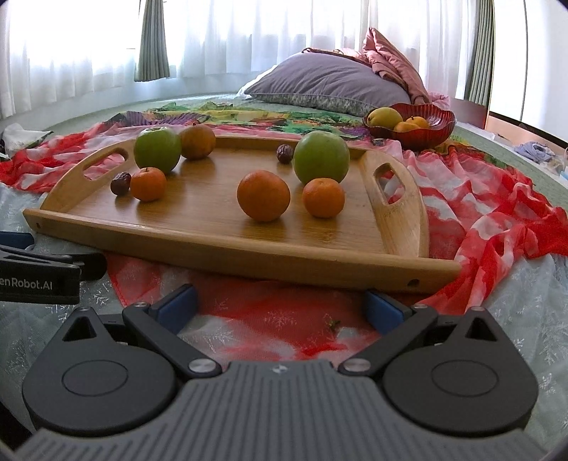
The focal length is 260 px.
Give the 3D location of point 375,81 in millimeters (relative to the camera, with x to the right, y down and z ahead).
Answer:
(342, -528, 820)

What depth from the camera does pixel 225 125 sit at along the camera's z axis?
520mm

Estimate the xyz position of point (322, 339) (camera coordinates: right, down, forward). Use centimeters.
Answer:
(2.0, 5.6, 12.1)

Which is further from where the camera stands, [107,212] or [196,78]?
[196,78]

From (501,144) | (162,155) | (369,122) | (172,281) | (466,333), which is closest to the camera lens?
(466,333)

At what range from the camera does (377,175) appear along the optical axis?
0.911 feet

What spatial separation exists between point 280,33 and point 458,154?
144.7 cm

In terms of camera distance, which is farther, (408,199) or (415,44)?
(415,44)

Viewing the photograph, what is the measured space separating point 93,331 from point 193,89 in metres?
1.918

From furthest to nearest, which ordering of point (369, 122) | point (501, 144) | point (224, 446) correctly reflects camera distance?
point (501, 144), point (369, 122), point (224, 446)

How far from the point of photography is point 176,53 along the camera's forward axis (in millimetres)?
1444

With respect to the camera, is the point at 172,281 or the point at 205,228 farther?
the point at 205,228

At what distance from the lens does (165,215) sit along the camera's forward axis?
0.684 ft

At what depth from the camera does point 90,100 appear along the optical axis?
1091 millimetres

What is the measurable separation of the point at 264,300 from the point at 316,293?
0.030 meters

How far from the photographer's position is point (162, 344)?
0.063 metres

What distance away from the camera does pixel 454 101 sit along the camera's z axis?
1310 millimetres

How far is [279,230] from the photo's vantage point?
19.6 cm

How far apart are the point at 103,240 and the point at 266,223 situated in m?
0.126

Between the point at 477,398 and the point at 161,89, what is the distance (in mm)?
2093

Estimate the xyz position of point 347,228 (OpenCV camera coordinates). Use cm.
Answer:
(5.0, 0.2, 20.1)

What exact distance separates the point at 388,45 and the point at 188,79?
1.322m

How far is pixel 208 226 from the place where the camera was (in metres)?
0.197
